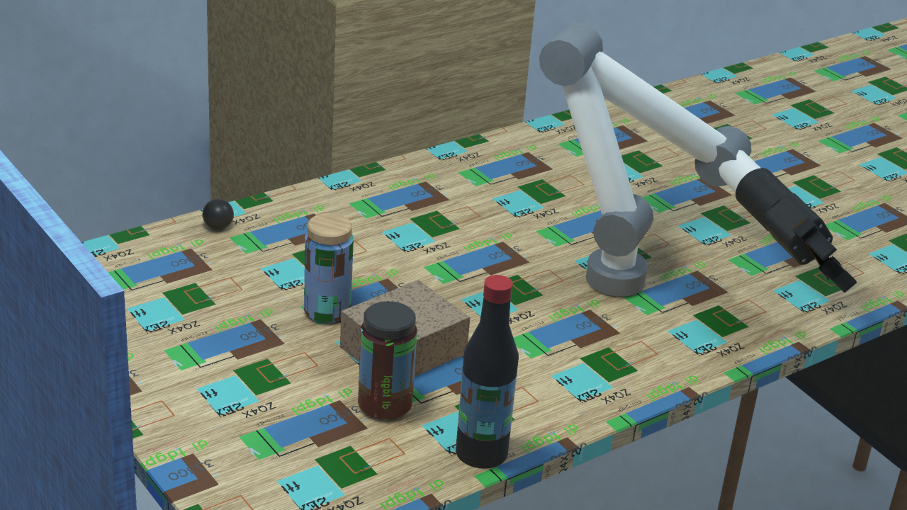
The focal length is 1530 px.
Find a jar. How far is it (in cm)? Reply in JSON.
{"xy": [387, 360], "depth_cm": 172.4}
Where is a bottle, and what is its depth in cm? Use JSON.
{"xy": [488, 381], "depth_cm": 165.0}
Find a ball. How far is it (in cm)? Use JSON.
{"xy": [217, 214], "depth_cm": 207.6}
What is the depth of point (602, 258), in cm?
203.2
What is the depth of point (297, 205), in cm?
217.3
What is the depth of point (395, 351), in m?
1.719
